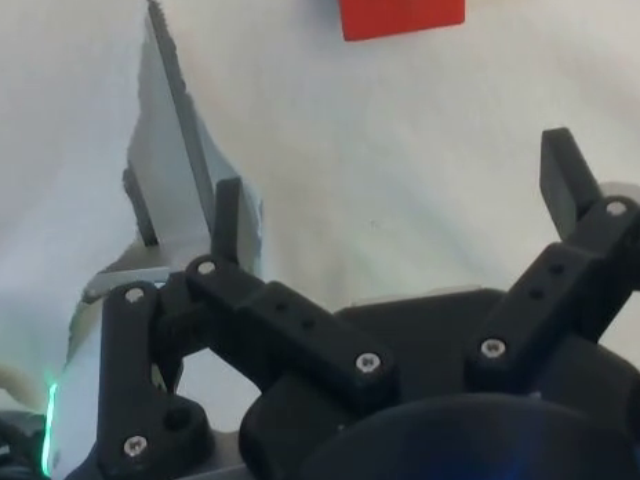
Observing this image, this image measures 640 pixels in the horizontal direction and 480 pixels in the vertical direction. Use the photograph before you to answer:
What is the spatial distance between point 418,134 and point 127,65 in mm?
151

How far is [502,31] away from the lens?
40.6 centimetres

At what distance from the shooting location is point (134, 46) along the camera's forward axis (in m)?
0.402

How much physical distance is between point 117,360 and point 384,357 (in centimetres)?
5.6

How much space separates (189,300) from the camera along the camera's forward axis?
0.592 feet

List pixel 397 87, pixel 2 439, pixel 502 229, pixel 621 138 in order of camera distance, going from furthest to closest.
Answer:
pixel 2 439 > pixel 502 229 > pixel 621 138 > pixel 397 87

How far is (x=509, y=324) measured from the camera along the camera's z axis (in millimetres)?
139

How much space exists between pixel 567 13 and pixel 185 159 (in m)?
0.203

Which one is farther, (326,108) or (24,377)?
(24,377)

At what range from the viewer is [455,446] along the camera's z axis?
113 mm

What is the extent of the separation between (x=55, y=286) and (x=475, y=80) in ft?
0.844

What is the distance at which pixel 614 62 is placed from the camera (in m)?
0.421

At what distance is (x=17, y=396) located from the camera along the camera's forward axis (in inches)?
21.13

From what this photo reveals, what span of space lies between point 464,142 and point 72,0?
0.207 meters

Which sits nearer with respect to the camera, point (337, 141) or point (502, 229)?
point (337, 141)

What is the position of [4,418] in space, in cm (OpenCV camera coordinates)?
(-23.0, 13.0, 60.2)

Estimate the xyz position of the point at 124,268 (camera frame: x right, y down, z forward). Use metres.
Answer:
(-0.114, 0.016, 0.485)

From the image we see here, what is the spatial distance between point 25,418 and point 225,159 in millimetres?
262

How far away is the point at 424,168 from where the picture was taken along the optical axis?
0.460 meters

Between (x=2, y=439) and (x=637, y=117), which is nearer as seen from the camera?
(x=637, y=117)

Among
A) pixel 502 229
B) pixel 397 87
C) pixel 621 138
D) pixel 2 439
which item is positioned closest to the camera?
pixel 397 87

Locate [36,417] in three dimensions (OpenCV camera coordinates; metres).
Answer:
(-0.187, 0.117, 0.544)

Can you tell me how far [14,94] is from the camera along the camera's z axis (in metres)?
0.417
